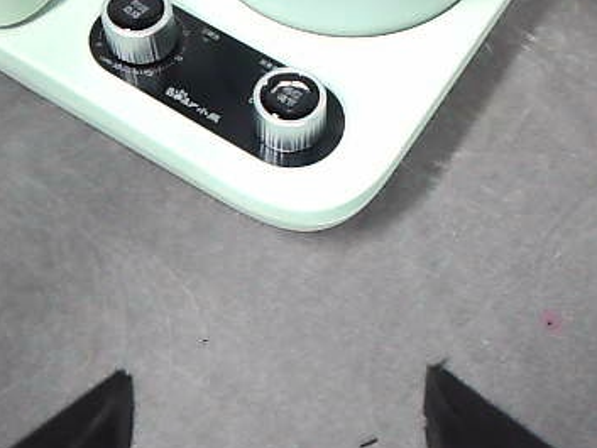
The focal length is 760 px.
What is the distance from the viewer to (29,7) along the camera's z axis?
1.175 feet

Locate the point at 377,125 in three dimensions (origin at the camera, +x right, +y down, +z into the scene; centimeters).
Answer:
(3.6, -4.5, 34.9)

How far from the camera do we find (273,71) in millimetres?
336

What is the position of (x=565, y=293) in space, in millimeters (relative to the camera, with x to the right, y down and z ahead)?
(129, 34, 375)

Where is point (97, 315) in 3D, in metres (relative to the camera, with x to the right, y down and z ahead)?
(-0.095, 0.043, 0.359)

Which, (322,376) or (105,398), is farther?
(322,376)

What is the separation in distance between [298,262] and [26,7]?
17.8 centimetres

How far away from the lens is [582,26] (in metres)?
0.450

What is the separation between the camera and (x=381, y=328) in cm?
36.3

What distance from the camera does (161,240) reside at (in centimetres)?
37.8

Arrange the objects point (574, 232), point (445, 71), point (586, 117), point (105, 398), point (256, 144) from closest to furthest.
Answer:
point (105, 398) < point (256, 144) < point (445, 71) < point (574, 232) < point (586, 117)

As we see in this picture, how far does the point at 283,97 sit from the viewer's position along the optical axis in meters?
0.332

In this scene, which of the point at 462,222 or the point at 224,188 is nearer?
the point at 224,188

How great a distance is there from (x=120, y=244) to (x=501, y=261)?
189 millimetres

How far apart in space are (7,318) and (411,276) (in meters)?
0.194

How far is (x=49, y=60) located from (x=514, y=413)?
269mm

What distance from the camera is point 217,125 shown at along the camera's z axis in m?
0.343

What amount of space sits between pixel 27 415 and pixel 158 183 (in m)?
0.128

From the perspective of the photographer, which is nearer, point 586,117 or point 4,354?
point 4,354

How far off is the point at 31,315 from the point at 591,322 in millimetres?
265

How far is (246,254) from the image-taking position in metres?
0.377

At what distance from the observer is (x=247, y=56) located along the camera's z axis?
360 mm

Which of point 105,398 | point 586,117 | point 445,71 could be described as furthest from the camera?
point 586,117
